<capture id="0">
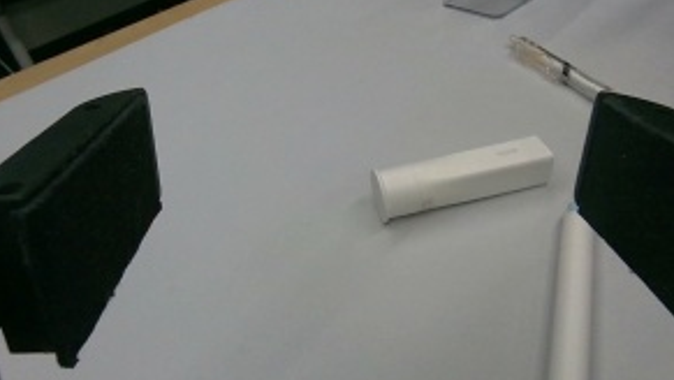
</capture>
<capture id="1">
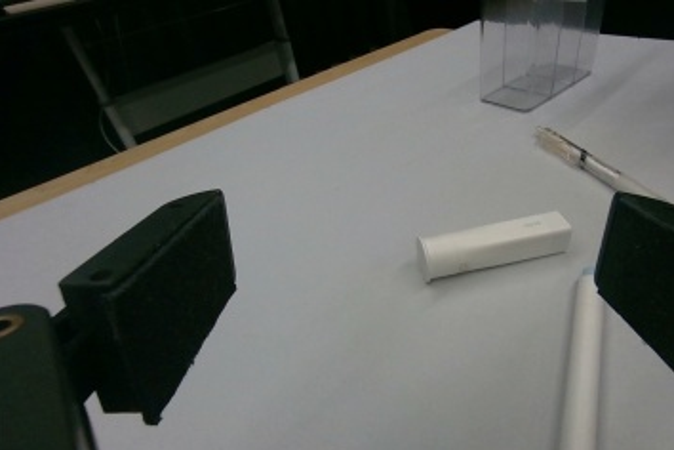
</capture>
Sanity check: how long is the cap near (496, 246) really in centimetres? It's about 9.1 centimetres long.
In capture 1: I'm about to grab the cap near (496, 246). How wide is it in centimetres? roughly 2.6 centimetres
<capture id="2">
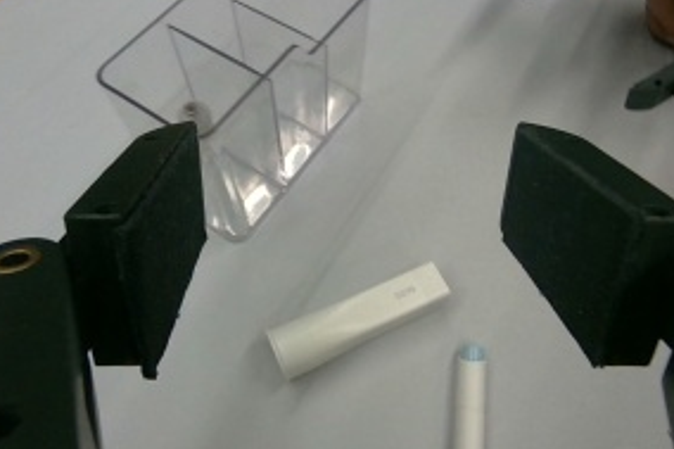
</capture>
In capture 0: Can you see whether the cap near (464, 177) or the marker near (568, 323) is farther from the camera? I'd go with the cap.
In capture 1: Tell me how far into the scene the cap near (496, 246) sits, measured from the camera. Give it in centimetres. About 23.9 centimetres.
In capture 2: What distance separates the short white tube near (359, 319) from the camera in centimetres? About 24.2 centimetres.
